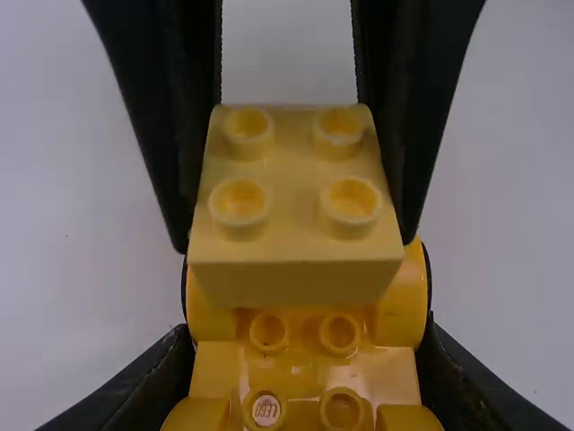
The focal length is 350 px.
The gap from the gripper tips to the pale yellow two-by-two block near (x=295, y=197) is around 50mm.
